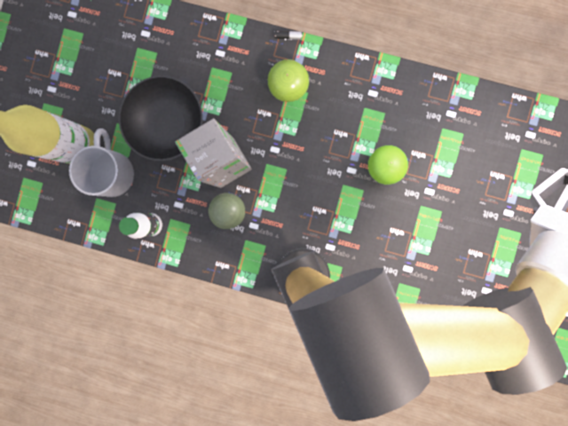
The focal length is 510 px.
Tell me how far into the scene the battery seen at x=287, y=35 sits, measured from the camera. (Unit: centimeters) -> around 94.8cm
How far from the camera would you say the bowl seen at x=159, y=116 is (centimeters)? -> around 96.9cm
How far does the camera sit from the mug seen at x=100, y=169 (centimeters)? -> around 97.5cm
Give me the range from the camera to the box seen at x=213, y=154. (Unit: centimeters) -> around 76.2cm
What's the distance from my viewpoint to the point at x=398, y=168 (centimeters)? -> around 88.8cm
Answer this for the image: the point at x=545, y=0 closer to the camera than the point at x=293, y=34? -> no
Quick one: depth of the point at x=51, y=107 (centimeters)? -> around 98.4cm
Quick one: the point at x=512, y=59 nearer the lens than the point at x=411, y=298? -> no
